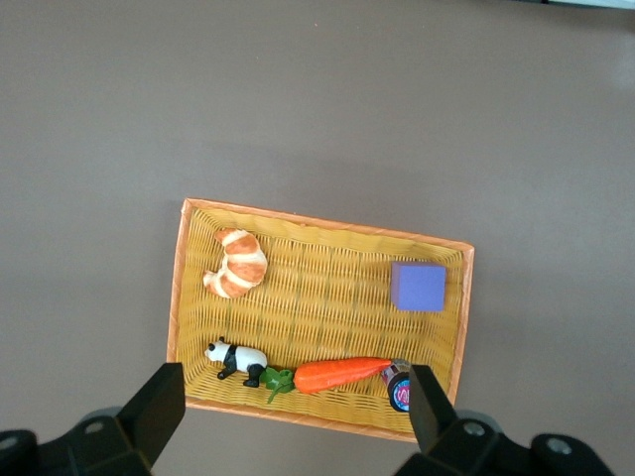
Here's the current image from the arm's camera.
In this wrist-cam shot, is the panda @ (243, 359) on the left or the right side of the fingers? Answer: left
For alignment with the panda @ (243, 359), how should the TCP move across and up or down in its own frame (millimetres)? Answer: left by 100, then down by 138
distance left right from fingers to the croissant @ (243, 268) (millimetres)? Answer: left by 94
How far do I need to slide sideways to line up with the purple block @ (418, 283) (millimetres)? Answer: right by 139
